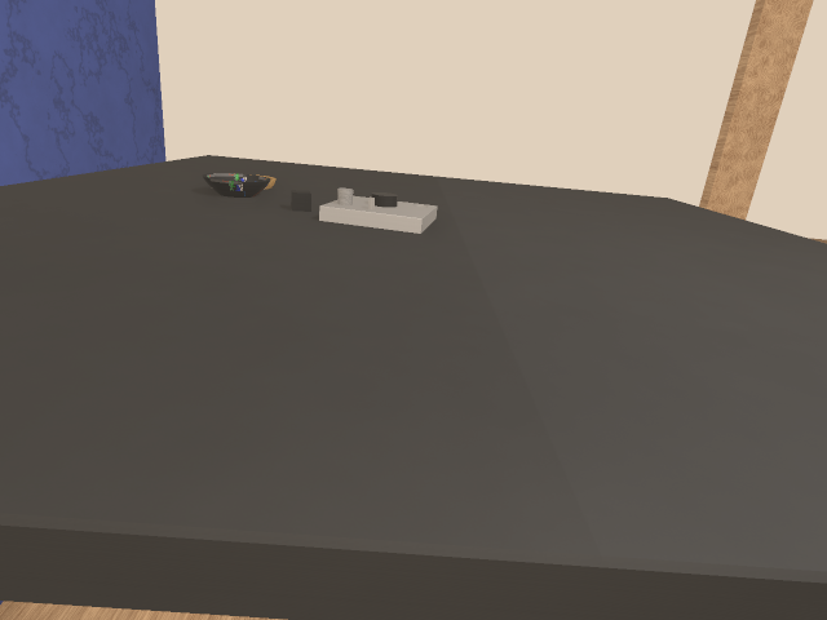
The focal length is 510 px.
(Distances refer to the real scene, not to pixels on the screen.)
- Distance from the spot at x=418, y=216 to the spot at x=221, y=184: 249 millimeters
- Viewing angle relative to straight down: 70 degrees
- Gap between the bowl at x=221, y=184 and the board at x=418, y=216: 104 millimeters
